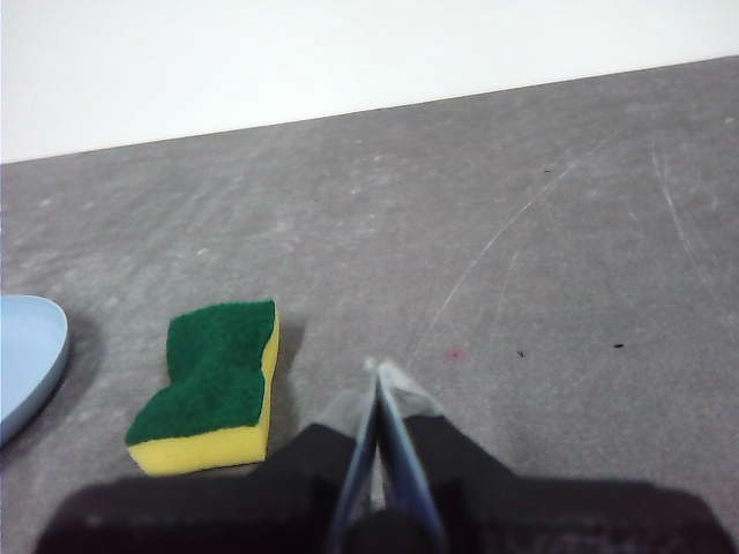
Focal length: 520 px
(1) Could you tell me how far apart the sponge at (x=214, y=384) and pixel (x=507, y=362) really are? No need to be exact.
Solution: approx. 16 cm
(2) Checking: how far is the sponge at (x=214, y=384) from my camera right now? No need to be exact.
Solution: approx. 27 cm
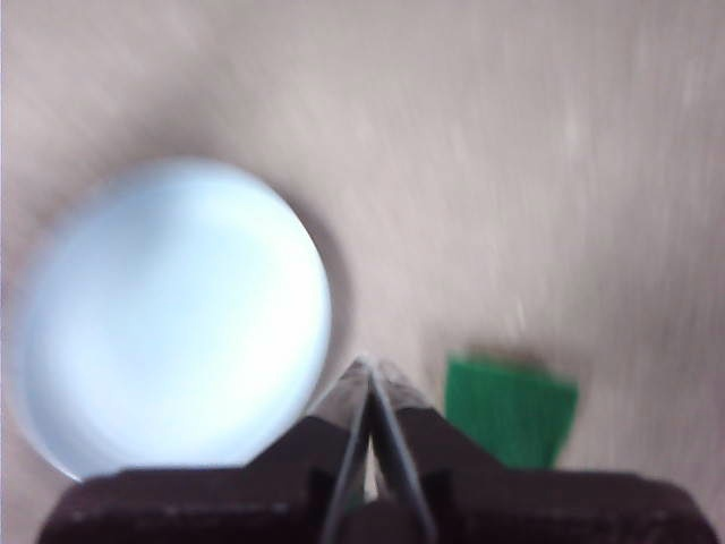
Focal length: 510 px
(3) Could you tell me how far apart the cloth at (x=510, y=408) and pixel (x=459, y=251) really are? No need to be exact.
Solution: approx. 11 cm
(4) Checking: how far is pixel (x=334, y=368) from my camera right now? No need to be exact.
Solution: approx. 31 cm
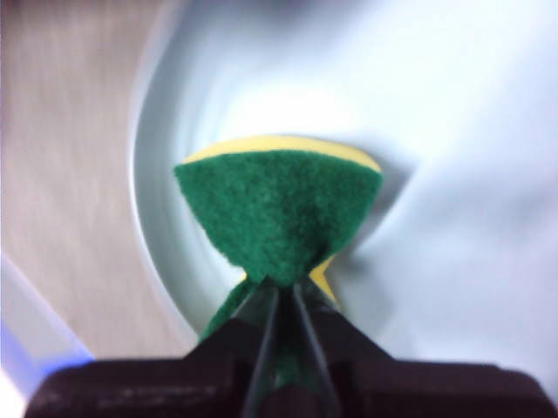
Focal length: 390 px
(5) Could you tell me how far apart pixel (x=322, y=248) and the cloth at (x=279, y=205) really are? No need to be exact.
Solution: approx. 2 cm
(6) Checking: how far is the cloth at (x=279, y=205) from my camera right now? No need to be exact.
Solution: approx. 12 cm
